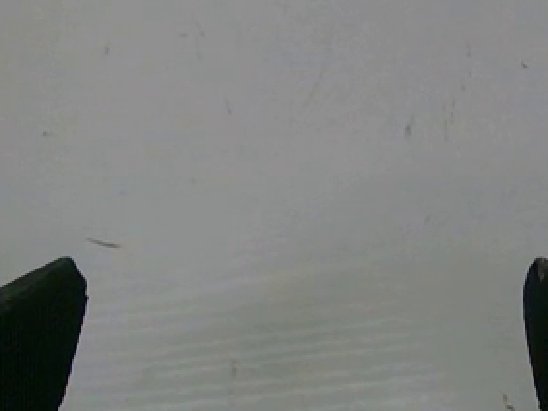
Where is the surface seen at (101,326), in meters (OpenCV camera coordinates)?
(-0.056, 0.040, 0.257)

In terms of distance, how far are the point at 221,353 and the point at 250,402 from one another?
0.061 feet

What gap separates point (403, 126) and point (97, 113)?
0.119 meters

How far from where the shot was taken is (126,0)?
0.325 meters

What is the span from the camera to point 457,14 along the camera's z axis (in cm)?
28.8

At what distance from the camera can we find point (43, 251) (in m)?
0.275

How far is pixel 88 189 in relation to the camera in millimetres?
284

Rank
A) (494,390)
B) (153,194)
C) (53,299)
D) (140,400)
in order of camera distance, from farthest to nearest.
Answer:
1. (153,194)
2. (140,400)
3. (494,390)
4. (53,299)

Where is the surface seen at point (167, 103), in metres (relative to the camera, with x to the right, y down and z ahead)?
(-0.040, -0.039, 0.295)

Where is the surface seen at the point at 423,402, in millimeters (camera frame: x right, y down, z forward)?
(44, 58, 224)

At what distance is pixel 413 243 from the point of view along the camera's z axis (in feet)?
0.814

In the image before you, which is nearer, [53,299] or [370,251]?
[53,299]

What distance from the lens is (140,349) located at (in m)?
0.250

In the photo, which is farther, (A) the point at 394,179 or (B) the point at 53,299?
(A) the point at 394,179

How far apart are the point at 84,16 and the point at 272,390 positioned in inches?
7.17

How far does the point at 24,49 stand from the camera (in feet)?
1.062

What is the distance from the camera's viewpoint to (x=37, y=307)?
12.9cm

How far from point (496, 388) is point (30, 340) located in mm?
146

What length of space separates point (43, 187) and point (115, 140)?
0.102ft

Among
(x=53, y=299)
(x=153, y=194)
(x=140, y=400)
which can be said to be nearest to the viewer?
(x=53, y=299)

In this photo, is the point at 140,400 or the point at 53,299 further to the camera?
the point at 140,400

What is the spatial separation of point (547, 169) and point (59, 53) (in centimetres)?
20.0

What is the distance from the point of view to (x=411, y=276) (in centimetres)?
24.3
